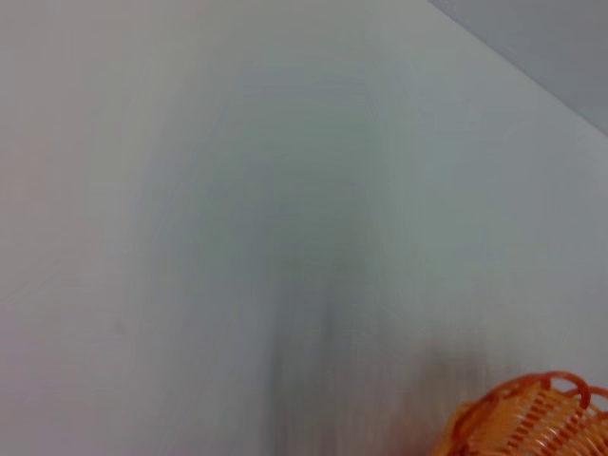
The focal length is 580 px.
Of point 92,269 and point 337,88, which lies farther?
point 337,88

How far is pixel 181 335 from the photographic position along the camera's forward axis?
7.30 inches

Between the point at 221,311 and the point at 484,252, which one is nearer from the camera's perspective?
the point at 221,311

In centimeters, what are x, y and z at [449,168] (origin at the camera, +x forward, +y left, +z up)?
(31.2, -8.2, 3.3)

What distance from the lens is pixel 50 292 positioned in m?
0.164

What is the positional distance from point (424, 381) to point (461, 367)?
0.094 ft

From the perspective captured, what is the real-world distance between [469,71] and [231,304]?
23.5cm

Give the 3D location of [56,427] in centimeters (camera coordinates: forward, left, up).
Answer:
(15.5, 6.4, -5.2)

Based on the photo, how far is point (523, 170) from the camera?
36.4 cm

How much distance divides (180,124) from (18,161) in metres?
0.058

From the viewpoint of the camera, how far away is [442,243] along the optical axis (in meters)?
0.288

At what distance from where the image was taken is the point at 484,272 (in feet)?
1.000

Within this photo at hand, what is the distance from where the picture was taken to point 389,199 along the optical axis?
10.70 inches

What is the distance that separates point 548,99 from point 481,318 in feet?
0.677

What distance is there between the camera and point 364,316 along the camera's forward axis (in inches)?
9.44

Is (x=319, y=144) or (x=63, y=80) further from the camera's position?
(x=319, y=144)

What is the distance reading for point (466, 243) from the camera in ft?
0.991

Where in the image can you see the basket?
(532,418)
